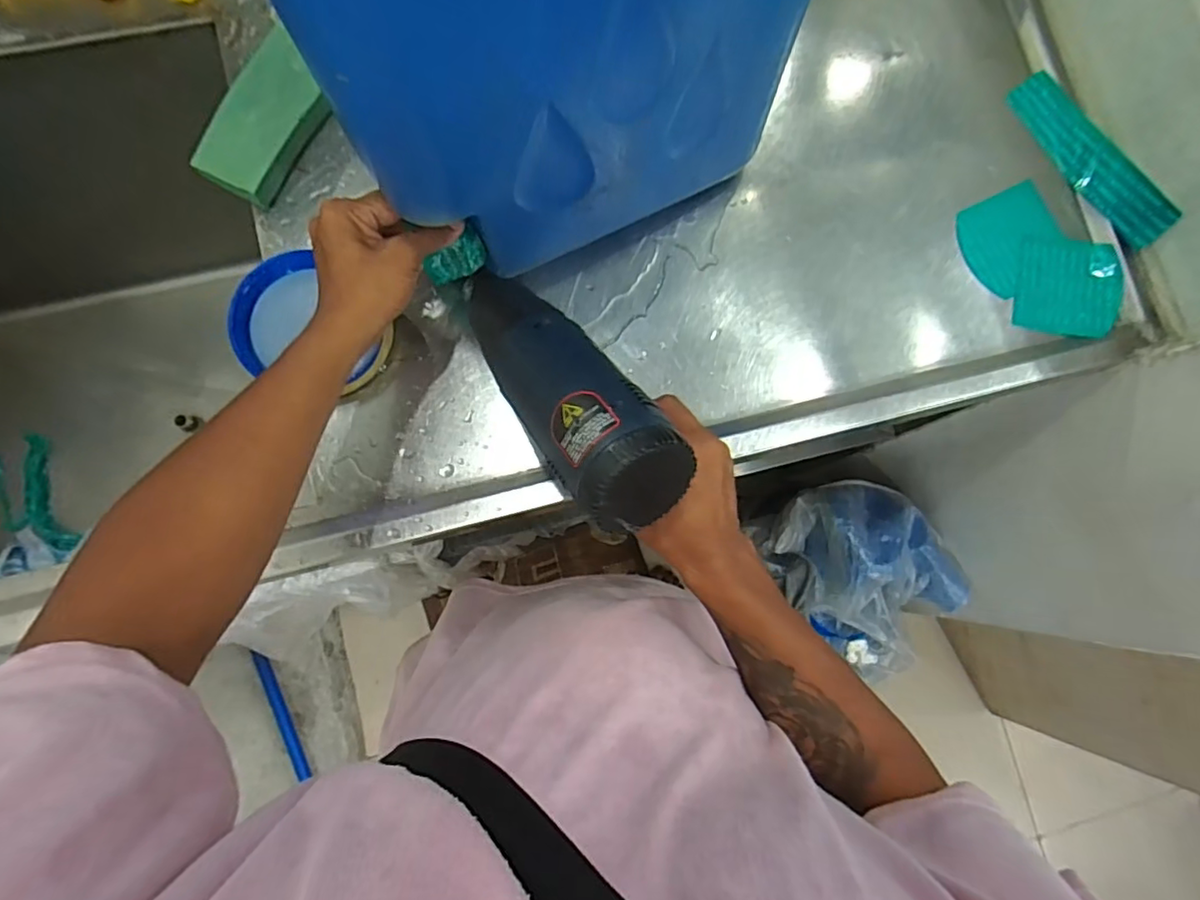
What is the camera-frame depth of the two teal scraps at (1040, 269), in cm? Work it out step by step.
Edges: (963, 209), (1113, 327)
Physical size across the line of sight ~ 18.4 cm
Size in the image = sqrt((1113 - 963)**2 + (327 - 209)**2) = 191 px
Focal length ~ 580 px
Depth = focal length * physical size / size in the image = 580 * 18.4 / 191 = 55.9 cm
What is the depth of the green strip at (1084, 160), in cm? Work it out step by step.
Edges: (1018, 85), (1161, 236)
Physical size across the line of sight ~ 20.0 cm
Size in the image = sqrt((1161 - 1018)**2 + (236 - 85)**2) = 208 px
Depth = focal length * physical size / size in the image = 580 * 20.0 / 208 = 55.8 cm
